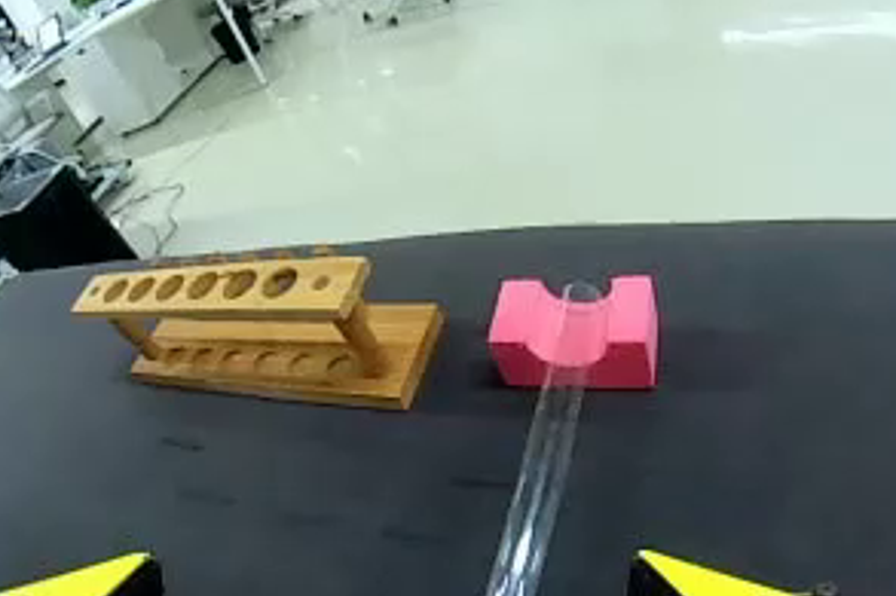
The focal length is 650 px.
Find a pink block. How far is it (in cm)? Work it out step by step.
Location: (616, 346)
Endpoints: (490, 331), (655, 331)
Size in the image = 655 - 490 = 165 px
Actual size ≈ 8.1 cm
Depth = focal length × actual size / size in the image = 650 × 8.1 / 165 = 31.9 cm
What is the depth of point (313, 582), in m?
0.303
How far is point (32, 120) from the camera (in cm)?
346.7
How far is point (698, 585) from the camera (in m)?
0.088
